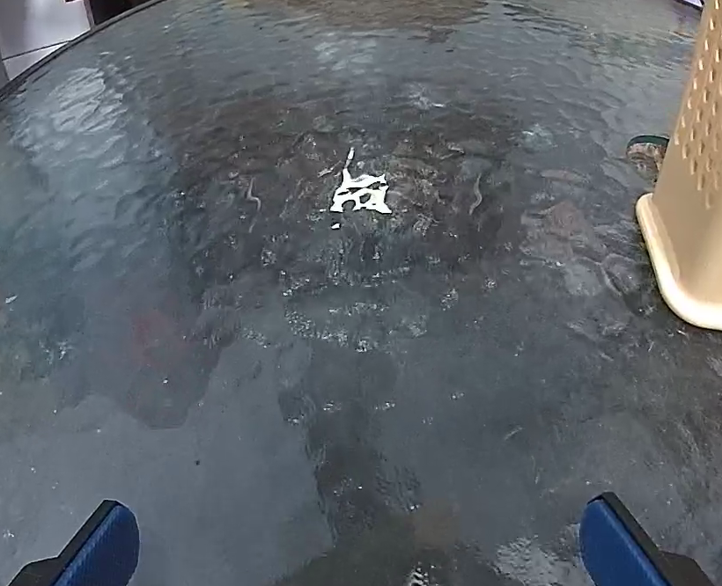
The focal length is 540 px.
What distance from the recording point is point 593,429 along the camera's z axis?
0.419 ft

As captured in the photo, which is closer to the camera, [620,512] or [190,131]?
[620,512]

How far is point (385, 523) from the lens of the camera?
4.46 inches

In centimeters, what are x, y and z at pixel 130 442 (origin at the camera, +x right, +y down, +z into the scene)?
(-6.0, 3.7, 12.7)

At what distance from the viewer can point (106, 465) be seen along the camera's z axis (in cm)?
12.2

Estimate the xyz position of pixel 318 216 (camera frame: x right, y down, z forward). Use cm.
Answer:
(-1.4, -2.6, 18.2)

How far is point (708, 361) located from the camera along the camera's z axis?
0.14 m

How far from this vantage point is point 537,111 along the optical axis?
0.23 m

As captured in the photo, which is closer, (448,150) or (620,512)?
(620,512)

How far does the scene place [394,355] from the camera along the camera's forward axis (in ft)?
0.47

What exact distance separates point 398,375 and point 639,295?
8.5 cm

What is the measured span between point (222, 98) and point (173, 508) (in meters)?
0.20

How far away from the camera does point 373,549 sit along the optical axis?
109 mm

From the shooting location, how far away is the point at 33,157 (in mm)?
223

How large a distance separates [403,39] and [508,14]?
101 mm

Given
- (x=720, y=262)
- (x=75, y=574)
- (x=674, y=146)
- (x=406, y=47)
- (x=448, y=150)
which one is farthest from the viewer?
(x=406, y=47)

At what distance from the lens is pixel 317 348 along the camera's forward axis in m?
0.15

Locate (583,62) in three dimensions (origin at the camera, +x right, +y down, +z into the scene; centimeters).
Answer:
(13.0, -13.9, 28.1)

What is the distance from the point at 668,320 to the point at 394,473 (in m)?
0.10

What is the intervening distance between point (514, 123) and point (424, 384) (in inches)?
5.62

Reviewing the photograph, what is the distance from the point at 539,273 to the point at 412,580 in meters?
0.10

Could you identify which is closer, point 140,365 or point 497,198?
point 140,365

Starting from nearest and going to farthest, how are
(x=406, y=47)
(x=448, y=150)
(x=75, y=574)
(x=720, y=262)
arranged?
(x=75, y=574) < (x=720, y=262) < (x=448, y=150) < (x=406, y=47)
